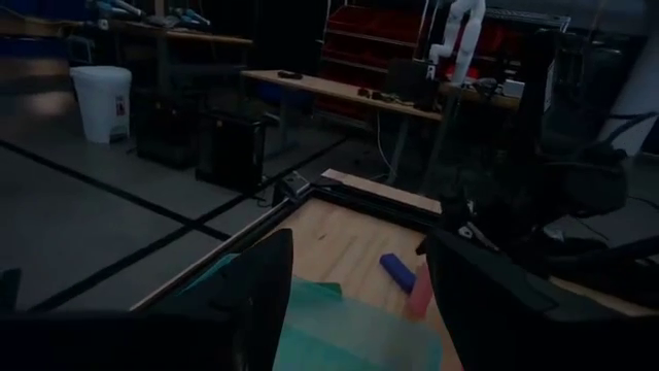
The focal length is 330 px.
The spot at pixel 148,234 is at a depth of 1.90 meters.
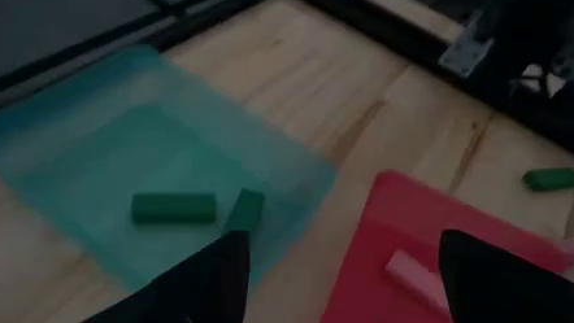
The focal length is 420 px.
The spot at pixel 77,139 is at a depth of 0.44 meters.
